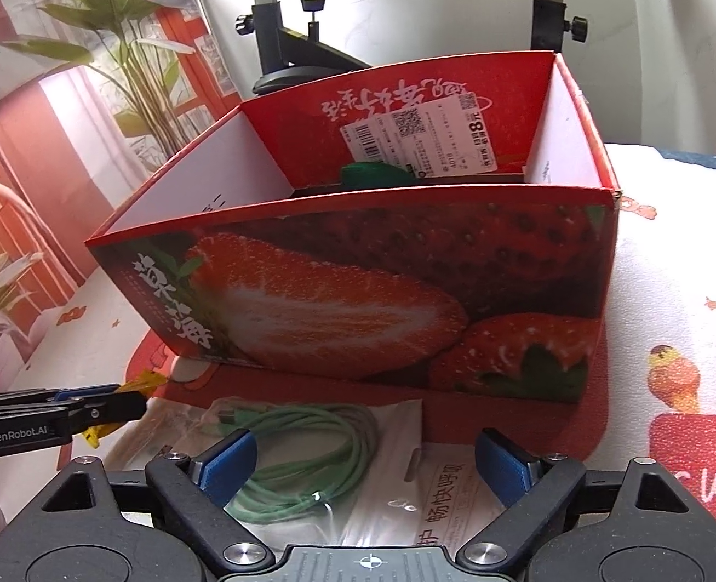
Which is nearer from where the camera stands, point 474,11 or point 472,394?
point 472,394

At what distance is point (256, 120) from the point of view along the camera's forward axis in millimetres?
379

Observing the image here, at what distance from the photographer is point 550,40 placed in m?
0.586

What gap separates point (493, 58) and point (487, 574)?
32.4cm

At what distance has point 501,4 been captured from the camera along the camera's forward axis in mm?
767

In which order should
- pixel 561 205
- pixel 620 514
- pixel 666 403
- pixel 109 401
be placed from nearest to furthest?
1. pixel 620 514
2. pixel 561 205
3. pixel 666 403
4. pixel 109 401

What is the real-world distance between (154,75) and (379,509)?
73.1 cm

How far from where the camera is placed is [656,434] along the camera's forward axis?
157mm

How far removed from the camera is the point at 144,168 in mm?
599

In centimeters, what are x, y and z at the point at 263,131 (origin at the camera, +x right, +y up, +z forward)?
(-9.5, 16.2, 38.6)

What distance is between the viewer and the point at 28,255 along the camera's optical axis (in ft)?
1.382

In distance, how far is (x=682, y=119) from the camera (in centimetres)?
53.4

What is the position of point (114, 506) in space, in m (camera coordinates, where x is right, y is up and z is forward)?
(-0.051, -0.042, 0.065)

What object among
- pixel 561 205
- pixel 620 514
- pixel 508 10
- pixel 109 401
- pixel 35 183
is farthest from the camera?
pixel 508 10

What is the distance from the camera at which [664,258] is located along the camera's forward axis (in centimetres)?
23.4

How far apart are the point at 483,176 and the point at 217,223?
24.9 cm

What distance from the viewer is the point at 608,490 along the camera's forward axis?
77 millimetres

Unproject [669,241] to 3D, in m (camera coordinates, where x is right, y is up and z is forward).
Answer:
(0.234, 0.045, 0.243)

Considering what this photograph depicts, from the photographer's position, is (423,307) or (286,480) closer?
(423,307)

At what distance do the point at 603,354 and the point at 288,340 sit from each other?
0.596 ft

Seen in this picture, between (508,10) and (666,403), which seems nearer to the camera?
(666,403)

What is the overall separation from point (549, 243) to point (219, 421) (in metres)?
0.215

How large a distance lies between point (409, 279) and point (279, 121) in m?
0.282
